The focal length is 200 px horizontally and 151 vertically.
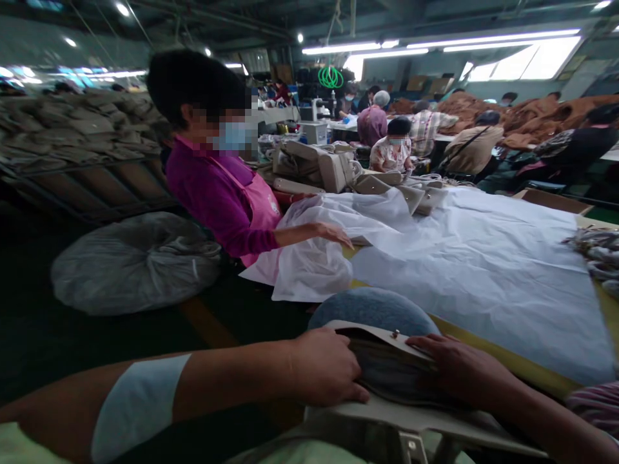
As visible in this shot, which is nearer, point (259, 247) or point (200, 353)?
point (200, 353)

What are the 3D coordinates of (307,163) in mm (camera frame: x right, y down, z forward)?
(-7, -477, 1059)

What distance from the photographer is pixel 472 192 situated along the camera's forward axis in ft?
3.75

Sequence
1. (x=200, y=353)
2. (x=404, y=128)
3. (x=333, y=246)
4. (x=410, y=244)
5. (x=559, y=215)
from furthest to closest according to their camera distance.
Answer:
(x=404, y=128)
(x=559, y=215)
(x=410, y=244)
(x=333, y=246)
(x=200, y=353)

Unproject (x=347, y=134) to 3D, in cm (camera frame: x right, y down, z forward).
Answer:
(69.1, -234.1, 358.7)

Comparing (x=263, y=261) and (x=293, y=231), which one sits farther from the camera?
(x=263, y=261)

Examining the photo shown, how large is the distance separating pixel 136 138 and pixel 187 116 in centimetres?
206.3

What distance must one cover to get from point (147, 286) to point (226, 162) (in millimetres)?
1468

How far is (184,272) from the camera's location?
153.4cm

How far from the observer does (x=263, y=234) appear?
55.6 centimetres

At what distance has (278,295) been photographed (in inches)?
26.03

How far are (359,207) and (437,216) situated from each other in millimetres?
444

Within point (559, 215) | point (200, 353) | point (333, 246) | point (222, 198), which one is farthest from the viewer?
point (559, 215)

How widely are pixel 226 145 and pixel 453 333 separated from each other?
3.124 feet

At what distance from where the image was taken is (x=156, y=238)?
1800 mm

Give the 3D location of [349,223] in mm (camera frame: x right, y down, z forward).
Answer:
(151, -41, 733)

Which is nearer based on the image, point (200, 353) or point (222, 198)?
point (200, 353)

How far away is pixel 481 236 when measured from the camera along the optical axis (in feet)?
2.81

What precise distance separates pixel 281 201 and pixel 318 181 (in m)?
0.28

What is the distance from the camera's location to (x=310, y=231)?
1.858 feet

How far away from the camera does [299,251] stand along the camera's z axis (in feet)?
2.34

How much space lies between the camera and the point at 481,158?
1.90 meters

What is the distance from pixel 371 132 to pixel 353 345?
2.84 m
